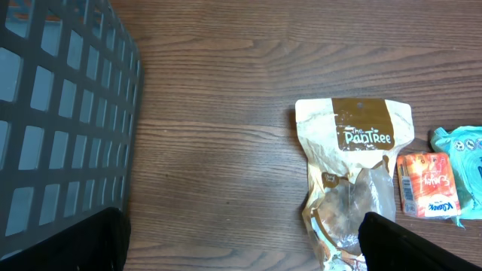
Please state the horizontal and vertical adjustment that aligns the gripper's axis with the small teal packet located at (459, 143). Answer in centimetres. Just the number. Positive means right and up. [26.9, -6.7]
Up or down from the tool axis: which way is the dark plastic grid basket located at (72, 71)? up
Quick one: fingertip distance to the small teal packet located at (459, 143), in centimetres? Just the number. 33.9
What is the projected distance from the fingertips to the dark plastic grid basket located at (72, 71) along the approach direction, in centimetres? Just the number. 10.7
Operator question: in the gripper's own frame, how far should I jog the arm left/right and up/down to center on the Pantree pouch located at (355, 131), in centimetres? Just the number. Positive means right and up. [13.1, -4.6]
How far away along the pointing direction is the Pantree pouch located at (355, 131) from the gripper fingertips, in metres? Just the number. 0.184
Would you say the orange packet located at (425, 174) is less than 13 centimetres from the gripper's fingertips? No
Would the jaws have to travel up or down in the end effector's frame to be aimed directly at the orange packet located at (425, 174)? down
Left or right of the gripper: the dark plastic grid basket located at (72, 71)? left
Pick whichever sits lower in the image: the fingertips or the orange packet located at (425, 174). The fingertips
